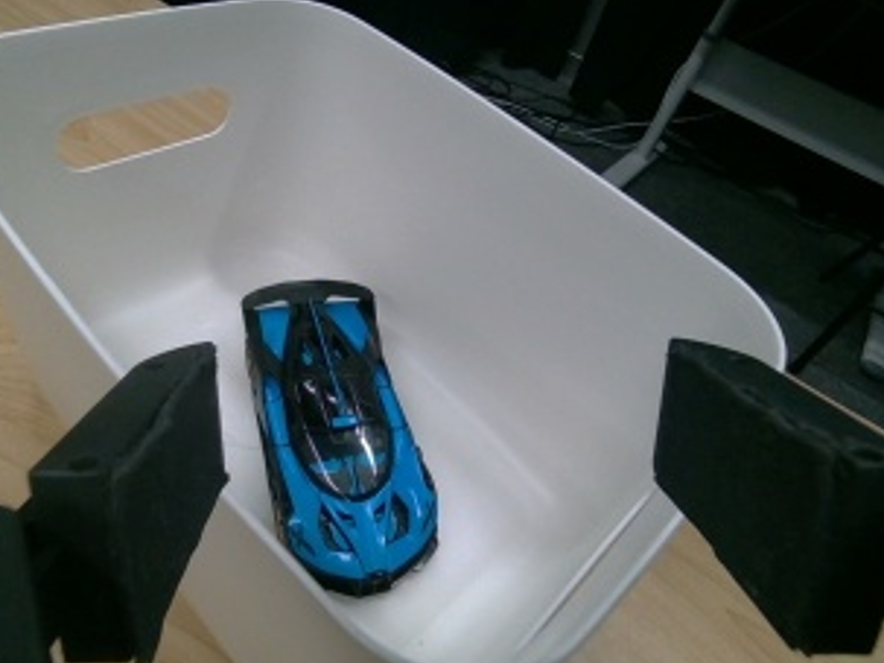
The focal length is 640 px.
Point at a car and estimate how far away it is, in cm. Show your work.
Pixel: (351, 486)
Opposite edges: (265, 449), (405, 424)
Size in pixels = sqrt((405 - 265)**2 + (449 - 424)**2) = 142 px
Actual size ~ 6.4 cm
Depth = focal length * actual size / size in pixels = 640 * 6.4 / 142 = 28.8 cm
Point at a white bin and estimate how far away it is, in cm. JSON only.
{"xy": [369, 179], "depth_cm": 33.2}
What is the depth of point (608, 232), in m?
0.247
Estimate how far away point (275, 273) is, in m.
0.376
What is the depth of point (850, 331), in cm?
147.2
